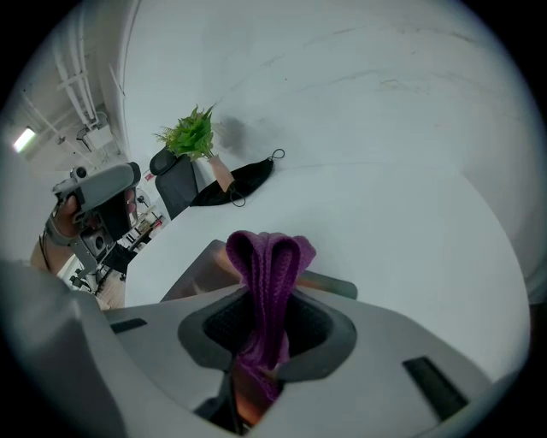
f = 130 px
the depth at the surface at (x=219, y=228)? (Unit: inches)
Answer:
10.8 inches.
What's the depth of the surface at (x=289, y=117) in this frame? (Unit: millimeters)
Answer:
299 millimeters.
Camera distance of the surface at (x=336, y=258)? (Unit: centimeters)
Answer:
13.3 centimeters.
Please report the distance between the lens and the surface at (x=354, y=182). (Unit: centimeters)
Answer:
23.2 centimeters.
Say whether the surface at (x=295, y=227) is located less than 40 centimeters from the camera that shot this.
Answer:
Yes.
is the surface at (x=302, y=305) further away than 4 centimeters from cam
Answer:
Yes.
